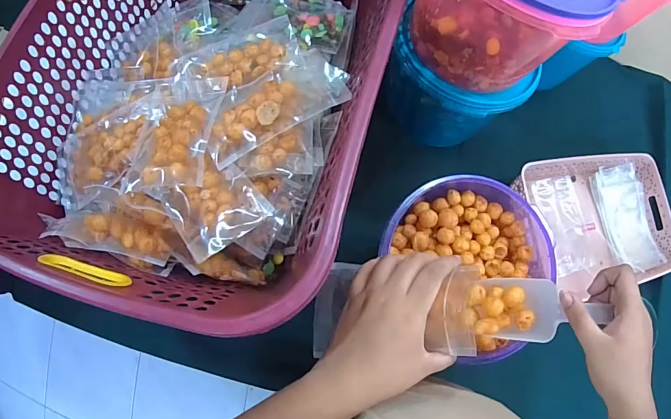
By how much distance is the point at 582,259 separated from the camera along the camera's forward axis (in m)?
0.641

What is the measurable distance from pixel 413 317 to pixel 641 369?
198 mm

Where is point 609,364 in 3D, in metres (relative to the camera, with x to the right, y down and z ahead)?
(0.214, 0.123, 0.266)

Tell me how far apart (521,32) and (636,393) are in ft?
1.357

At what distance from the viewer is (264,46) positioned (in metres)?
0.498

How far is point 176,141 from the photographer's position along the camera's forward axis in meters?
0.429

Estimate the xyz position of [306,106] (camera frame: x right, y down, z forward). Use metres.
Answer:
(-0.035, -0.116, 0.472)

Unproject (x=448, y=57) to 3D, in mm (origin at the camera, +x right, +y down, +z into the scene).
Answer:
(124, -180, 456)

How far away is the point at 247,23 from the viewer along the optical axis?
2.001ft

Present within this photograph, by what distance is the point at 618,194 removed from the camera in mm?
655

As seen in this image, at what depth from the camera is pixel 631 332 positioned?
0.868ft

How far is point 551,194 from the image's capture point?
2.163 feet

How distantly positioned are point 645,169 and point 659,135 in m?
0.164

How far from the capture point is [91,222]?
17.17 inches

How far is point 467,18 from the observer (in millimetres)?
439
